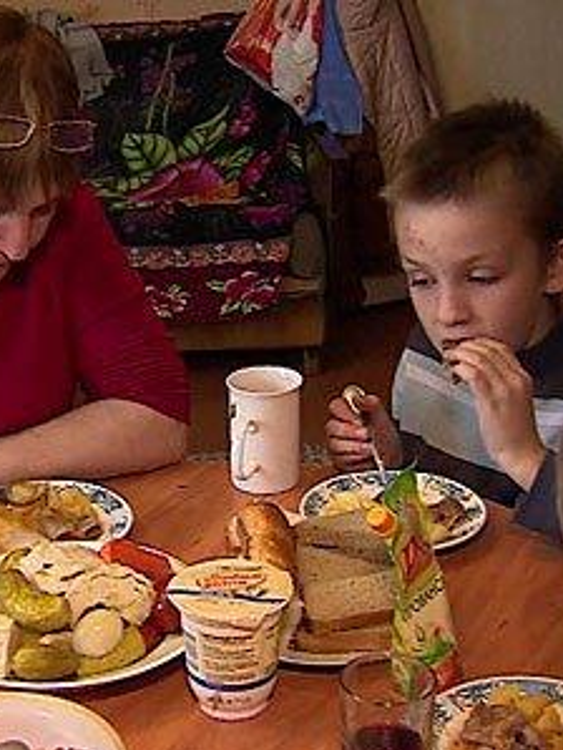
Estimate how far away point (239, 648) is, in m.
1.295
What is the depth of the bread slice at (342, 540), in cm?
146.4
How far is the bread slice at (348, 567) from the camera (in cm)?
142.7
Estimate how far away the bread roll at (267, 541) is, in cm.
148.6
